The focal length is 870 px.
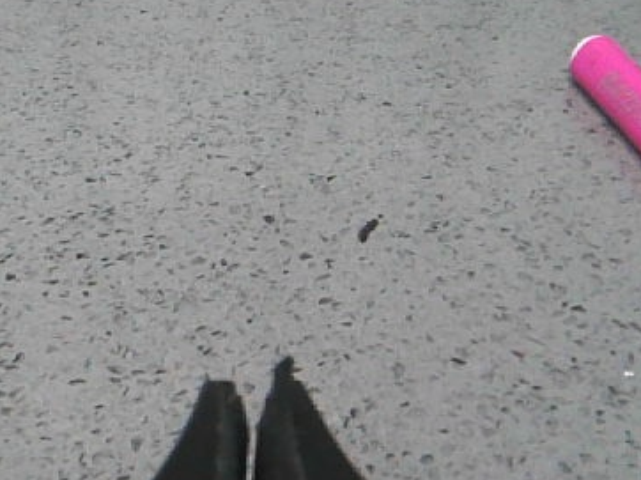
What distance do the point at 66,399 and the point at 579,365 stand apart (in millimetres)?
107

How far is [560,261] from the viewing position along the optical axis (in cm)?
21.8

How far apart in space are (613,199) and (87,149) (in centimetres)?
14.8

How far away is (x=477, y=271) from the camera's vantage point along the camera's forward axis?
213 millimetres

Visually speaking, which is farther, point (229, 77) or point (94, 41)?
point (94, 41)

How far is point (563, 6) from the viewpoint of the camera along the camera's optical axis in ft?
1.120

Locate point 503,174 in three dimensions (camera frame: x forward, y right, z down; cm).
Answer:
(24.8, 5.1, -1.8)

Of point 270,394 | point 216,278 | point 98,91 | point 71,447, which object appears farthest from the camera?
point 98,91

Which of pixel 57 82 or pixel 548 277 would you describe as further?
pixel 57 82

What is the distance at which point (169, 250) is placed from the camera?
0.710 feet

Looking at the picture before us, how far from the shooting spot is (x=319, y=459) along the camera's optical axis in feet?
0.304

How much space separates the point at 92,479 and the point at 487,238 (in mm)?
113

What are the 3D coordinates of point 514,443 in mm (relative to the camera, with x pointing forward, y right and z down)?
(173, 37, 39)

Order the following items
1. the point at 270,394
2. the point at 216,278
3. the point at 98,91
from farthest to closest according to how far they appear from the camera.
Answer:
the point at 98,91
the point at 216,278
the point at 270,394

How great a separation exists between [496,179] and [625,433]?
0.288 feet

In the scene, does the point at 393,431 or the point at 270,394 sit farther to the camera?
the point at 393,431

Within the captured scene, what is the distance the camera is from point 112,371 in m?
0.184

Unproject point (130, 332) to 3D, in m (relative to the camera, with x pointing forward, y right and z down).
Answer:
(0.193, -0.042, 0.021)

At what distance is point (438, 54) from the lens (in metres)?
0.308

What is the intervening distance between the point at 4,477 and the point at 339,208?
4.27 inches

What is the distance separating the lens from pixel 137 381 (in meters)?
0.182

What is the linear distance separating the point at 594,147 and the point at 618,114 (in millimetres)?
13

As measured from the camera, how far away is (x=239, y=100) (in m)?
0.279
